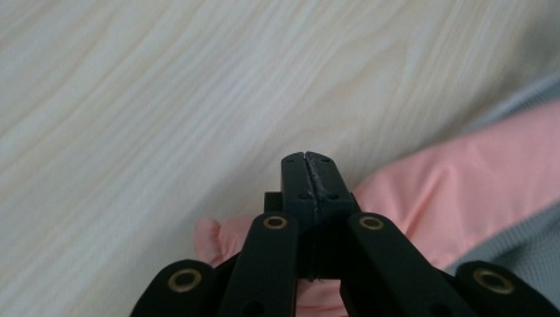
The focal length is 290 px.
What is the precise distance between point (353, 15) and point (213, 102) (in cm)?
9.9

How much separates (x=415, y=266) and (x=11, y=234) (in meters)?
0.161

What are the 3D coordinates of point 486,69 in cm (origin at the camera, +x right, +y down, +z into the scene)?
(12.2, -5.3, 16.8)

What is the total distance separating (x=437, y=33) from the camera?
6.77 inches

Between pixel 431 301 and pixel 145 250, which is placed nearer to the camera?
pixel 431 301

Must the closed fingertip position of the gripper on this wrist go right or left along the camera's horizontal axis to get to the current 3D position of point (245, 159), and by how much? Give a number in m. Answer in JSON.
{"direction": "left", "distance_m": 0.027}

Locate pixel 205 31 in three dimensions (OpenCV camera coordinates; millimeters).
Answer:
(-42, -71, 159)

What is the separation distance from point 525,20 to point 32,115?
0.939 ft

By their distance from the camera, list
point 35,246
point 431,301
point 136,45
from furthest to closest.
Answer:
point 136,45
point 35,246
point 431,301

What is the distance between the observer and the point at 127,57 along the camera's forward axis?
151 millimetres

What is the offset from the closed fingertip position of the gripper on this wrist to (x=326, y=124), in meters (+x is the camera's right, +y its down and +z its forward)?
(0.015, -0.025, 0.037)

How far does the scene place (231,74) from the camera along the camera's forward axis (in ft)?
0.504

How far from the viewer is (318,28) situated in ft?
0.544

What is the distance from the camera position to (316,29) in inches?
6.50

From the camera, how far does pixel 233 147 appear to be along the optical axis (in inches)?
5.66

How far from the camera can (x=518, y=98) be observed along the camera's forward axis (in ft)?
0.538

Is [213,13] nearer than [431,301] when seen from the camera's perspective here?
No

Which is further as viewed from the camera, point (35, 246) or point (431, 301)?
point (35, 246)

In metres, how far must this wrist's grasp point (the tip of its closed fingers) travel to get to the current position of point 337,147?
0.042

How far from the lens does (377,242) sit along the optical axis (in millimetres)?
65

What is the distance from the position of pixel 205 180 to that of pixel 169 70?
6.2 cm

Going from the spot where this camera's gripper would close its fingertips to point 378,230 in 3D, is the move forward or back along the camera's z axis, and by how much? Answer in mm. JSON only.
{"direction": "back", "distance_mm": 44}

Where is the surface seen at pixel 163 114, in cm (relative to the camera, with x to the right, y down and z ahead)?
(-5.9, -2.3, 14.5)

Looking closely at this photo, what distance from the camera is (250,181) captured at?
0.459ft

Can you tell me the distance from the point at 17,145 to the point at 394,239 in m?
0.167

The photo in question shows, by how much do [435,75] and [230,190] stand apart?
0.132 m

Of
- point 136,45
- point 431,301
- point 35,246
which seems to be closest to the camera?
point 431,301
